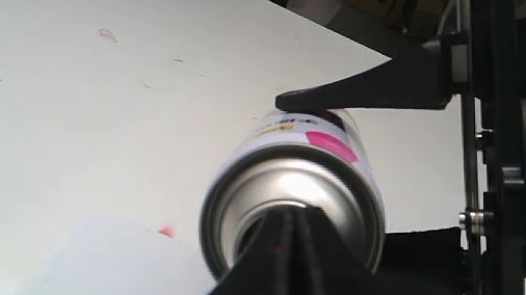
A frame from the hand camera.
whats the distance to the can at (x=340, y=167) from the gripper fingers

That's about 3.3 centimetres.

